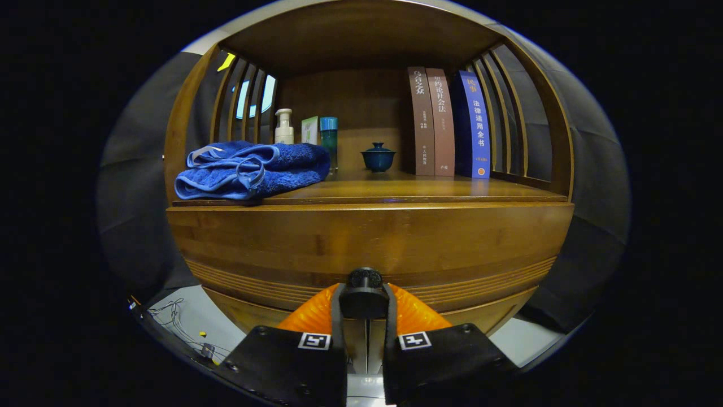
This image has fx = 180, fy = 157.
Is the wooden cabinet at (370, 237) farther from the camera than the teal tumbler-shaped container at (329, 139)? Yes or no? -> No.
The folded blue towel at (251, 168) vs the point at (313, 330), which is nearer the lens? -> point at (313, 330)
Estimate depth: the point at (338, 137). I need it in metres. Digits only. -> 0.437
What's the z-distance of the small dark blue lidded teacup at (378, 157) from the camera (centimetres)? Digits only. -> 34.4
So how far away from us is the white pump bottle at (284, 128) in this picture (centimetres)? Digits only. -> 33.5
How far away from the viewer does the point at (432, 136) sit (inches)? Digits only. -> 11.3
